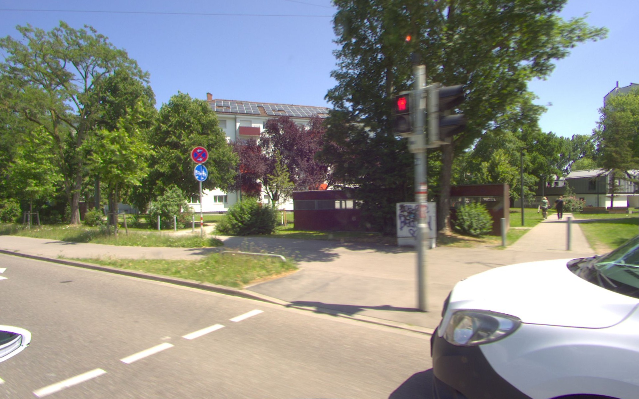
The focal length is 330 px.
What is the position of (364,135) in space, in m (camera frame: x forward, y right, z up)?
(12.49, 1.70, 2.57)

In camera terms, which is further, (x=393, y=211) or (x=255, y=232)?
(x=255, y=232)

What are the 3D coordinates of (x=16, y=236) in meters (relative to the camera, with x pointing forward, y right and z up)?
(17.23, -16.00, -1.57)

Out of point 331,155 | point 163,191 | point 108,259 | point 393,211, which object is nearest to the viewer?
point 108,259

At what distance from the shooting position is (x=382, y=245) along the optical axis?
36.9ft

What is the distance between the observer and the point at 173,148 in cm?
2503

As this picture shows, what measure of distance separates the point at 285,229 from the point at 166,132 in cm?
1354

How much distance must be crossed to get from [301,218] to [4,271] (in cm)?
1312

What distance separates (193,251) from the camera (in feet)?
34.3

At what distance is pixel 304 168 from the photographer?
28.7 meters

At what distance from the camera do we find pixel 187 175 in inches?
975

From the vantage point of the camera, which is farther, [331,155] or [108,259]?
[331,155]

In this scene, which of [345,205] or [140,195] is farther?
[140,195]

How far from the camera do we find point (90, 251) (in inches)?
433

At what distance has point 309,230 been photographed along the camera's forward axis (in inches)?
749

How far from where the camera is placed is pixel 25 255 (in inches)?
433

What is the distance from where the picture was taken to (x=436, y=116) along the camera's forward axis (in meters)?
4.30

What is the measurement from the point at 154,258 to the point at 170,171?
1585 cm

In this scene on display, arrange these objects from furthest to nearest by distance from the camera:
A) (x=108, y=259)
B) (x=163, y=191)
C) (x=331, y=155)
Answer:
(x=163, y=191)
(x=331, y=155)
(x=108, y=259)

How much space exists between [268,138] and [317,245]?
2243 cm

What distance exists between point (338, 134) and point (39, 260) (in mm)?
11012

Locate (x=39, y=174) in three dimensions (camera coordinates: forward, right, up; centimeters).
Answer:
(1949, -1670, 180)

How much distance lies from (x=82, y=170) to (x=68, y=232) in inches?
514
